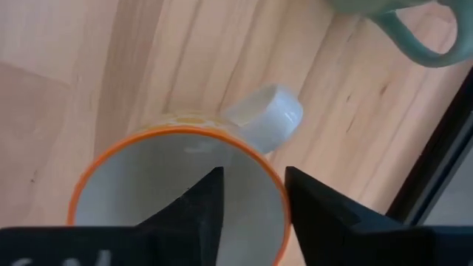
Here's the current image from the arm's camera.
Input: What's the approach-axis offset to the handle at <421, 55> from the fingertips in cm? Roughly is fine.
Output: 4
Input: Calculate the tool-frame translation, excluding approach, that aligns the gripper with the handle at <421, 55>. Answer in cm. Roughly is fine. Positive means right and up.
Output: 9, 5
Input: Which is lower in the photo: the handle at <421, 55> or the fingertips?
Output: the fingertips
